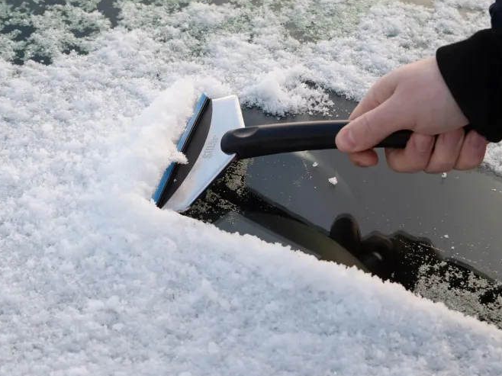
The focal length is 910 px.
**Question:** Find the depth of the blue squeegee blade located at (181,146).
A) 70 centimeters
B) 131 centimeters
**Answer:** A

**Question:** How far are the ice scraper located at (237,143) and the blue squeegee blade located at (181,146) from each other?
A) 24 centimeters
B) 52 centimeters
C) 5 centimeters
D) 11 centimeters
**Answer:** C

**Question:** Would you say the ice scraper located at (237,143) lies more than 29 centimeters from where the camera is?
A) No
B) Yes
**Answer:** B

